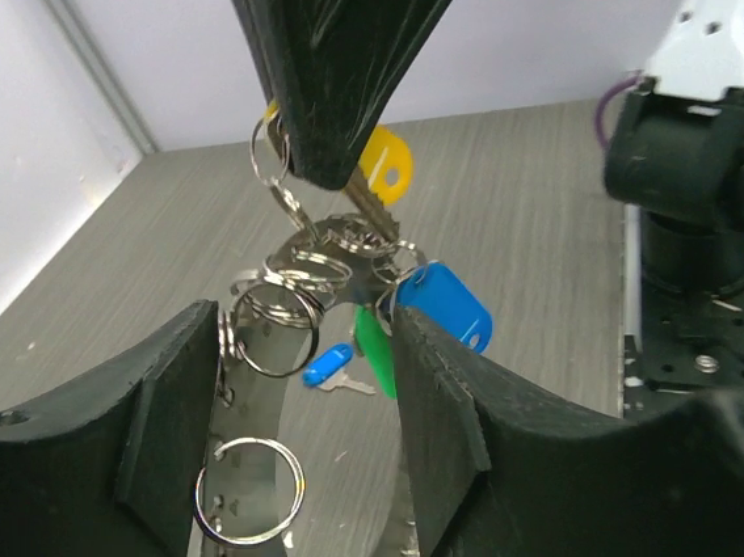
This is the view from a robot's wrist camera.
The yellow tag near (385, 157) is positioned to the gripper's right.
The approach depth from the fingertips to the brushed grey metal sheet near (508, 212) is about 28.0 cm.
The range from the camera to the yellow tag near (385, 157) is 15.9 cm.
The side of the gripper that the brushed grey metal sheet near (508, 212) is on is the right.
